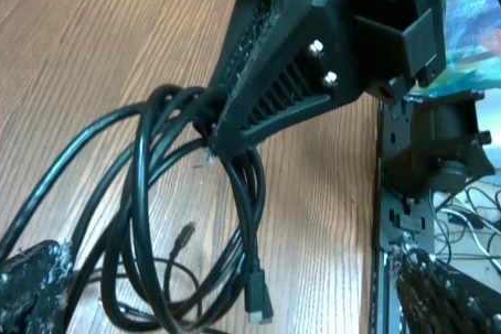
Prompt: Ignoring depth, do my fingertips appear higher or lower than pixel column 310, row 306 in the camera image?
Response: higher

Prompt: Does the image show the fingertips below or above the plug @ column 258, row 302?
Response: above

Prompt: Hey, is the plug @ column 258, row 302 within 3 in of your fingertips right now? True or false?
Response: false

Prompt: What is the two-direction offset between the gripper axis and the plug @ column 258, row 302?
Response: right 0.5 in and down 3.5 in

